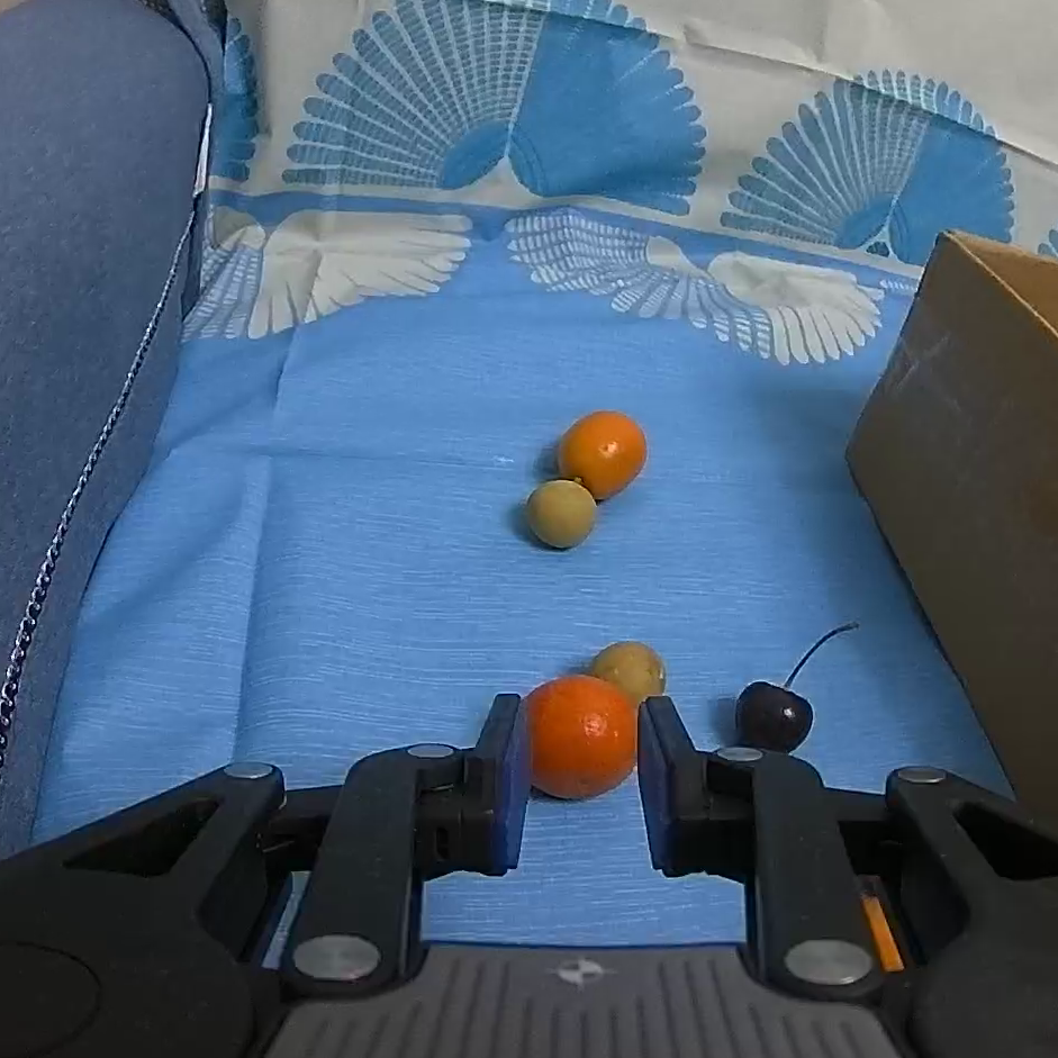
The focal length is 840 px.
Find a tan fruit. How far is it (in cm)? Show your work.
Location: (631, 668)
Edges: (603, 649), (664, 689)
Span in pixels = √((664 - 603)² + (689 - 649)²) = 73 px
Real span ≈ 2.5 cm
Depth = focal length × real span / span in pixels = 840 × 2.5 / 73 = 28.8 cm
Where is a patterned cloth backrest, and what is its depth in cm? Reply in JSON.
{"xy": [724, 44], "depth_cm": 50.5}
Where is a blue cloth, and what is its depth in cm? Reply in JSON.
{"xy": [387, 572], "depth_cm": 31.1}
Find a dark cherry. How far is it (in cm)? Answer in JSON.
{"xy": [775, 715], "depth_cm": 27.4}
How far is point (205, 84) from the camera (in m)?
0.41
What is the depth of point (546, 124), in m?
0.51
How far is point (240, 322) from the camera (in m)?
0.43
